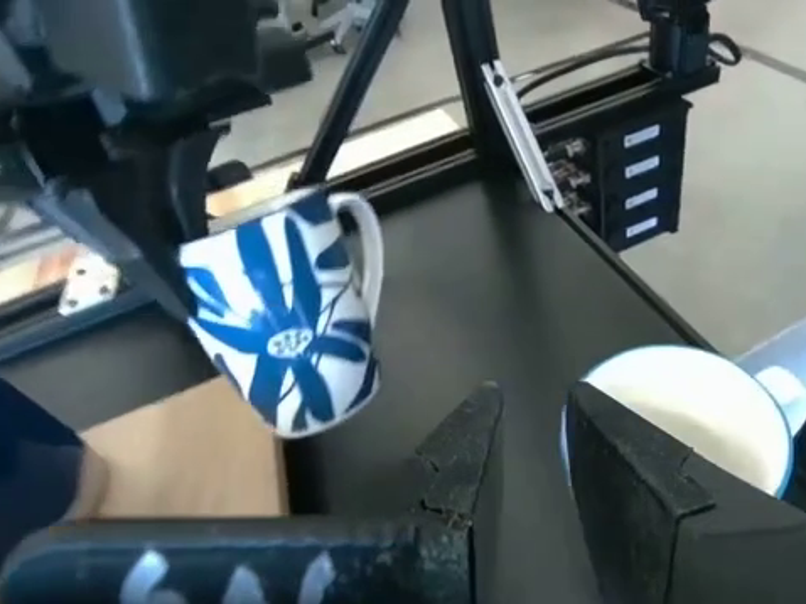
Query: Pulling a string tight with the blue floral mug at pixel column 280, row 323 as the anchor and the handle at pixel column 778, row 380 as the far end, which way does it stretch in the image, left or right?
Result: right
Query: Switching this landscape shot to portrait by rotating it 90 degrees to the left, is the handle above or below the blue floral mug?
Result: above
